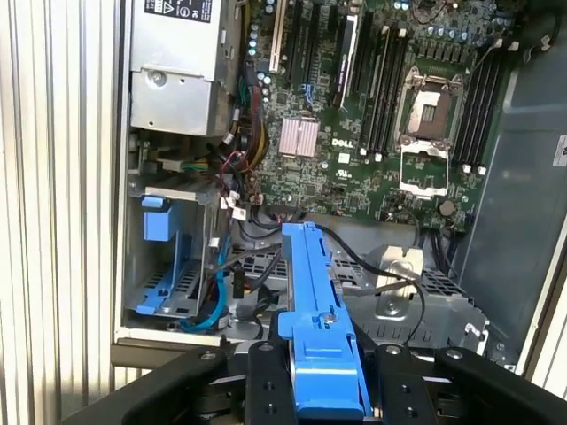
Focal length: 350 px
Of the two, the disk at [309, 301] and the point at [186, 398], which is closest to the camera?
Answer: The point at [186, 398], it seems.
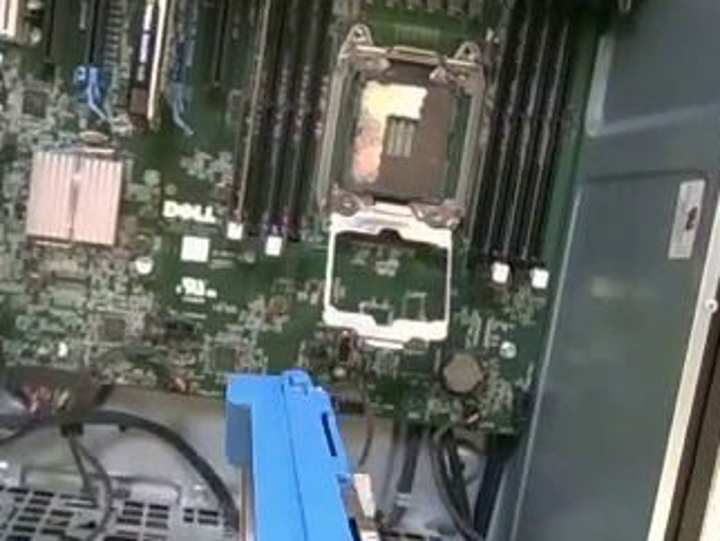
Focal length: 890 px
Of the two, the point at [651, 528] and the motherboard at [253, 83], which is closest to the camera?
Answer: The point at [651, 528], it seems.
